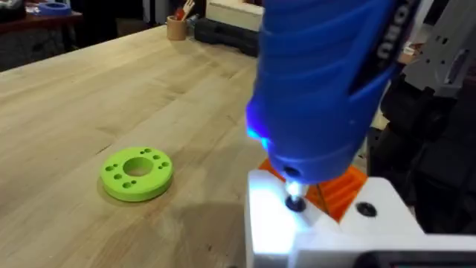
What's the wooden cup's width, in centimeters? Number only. 5.8
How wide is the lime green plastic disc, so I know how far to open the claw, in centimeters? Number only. 8.5
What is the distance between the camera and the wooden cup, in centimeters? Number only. 82.2
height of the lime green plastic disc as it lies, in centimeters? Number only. 2.1
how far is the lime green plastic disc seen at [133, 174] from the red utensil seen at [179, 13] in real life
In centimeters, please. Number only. 63.1
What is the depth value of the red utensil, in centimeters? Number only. 82.6
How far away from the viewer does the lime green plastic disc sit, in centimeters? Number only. 36.2
